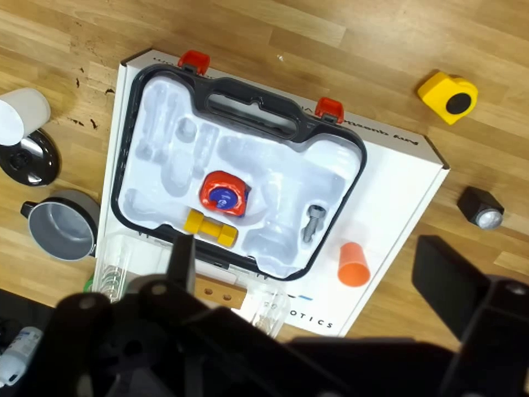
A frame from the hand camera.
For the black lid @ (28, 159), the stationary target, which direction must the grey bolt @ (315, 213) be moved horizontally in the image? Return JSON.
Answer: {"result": "left"}
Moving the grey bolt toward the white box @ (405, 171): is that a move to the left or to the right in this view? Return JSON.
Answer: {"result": "right"}
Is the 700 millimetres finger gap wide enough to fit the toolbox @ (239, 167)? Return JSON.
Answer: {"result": true}
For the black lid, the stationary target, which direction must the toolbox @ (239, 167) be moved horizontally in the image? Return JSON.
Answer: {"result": "left"}
